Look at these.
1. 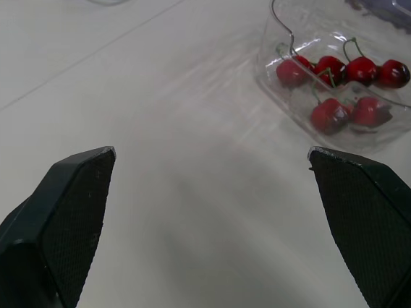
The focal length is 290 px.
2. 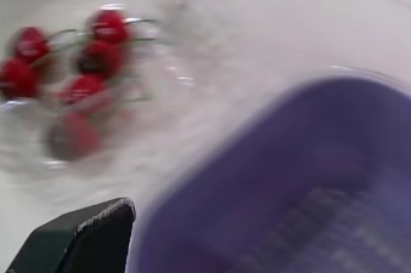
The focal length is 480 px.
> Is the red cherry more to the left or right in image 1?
right
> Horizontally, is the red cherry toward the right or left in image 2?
left
